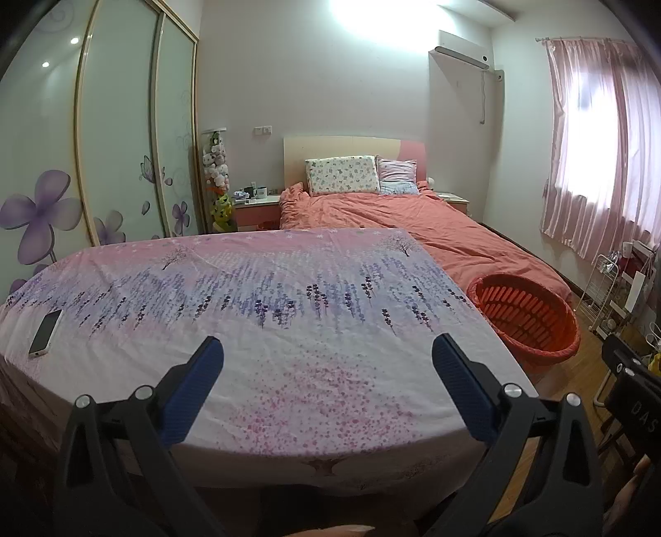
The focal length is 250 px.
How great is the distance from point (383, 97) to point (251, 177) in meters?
1.561

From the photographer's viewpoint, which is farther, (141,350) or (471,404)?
(141,350)

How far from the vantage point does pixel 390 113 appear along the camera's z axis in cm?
218.4

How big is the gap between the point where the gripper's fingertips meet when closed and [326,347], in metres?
0.194

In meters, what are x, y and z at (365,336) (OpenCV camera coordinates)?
(0.049, 0.090, 0.332)

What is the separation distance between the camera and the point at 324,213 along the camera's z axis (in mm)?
1706

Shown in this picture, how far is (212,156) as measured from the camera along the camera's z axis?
6.426 feet

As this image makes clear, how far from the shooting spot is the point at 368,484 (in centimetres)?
21.4

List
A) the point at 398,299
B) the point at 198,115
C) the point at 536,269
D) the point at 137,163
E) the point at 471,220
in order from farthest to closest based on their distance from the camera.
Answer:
the point at 198,115 > the point at 471,220 > the point at 137,163 > the point at 536,269 > the point at 398,299

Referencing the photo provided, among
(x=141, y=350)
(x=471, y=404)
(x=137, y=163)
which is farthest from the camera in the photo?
(x=137, y=163)

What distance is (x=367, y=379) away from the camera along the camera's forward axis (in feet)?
0.876

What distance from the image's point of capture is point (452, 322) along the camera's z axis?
34.8 cm

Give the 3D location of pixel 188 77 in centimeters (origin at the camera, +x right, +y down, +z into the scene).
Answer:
(-128.5, -175.5, 154.5)

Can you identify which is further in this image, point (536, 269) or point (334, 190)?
point (334, 190)

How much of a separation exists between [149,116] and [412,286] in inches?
72.68

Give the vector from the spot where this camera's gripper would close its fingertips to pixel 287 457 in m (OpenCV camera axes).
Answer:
(-0.038, 0.140, 0.055)

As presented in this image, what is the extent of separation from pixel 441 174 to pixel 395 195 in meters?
0.875

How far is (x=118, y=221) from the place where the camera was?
3.273 feet

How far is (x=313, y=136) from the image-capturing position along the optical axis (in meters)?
2.163

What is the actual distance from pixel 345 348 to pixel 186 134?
7.701 ft

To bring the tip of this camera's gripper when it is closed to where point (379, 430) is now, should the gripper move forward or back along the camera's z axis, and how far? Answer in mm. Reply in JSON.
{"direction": "forward", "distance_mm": 79}

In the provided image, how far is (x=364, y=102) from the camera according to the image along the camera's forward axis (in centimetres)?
210.2

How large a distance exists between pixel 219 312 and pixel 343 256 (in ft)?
0.943

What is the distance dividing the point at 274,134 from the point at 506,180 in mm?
2679

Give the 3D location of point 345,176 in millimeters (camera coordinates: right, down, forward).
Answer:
(144, -840, 2178)

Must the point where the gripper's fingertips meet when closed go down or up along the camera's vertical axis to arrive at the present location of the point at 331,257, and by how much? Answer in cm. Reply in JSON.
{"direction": "up", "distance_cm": 6.0}

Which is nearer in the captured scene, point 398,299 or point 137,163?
point 398,299
